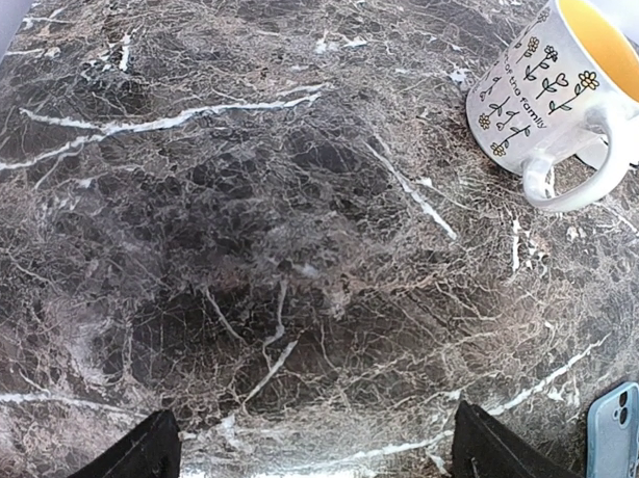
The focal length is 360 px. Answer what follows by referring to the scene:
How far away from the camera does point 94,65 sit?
0.208 metres

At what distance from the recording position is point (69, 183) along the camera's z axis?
7.38 inches

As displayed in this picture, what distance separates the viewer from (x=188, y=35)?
22.6 cm

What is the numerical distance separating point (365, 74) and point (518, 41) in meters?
0.112

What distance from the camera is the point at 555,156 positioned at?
20.1 centimetres

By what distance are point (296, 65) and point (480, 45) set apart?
0.182 meters

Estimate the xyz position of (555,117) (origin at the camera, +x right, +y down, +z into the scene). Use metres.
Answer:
(0.140, -0.072, 0.172)

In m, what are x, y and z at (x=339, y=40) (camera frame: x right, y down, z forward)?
(0.017, -0.154, 0.247)

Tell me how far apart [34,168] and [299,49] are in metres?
0.207

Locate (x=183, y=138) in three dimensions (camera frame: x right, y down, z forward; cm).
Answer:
(-8.5, -6.3, 20.7)

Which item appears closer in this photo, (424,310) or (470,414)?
(470,414)

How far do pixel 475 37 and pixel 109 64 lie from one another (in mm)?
315

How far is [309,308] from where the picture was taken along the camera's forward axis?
0.197 m

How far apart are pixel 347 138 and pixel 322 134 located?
17 millimetres

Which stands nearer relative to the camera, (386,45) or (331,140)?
(331,140)

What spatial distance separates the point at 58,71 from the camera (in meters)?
0.203

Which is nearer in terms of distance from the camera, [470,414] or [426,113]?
[470,414]

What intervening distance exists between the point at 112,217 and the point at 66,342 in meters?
0.081

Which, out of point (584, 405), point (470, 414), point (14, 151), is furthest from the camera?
point (584, 405)

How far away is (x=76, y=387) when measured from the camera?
0.530 ft

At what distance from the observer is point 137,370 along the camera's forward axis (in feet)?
0.564

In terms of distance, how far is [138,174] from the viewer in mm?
197

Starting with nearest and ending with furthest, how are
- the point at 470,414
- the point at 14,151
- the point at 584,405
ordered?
the point at 470,414, the point at 14,151, the point at 584,405
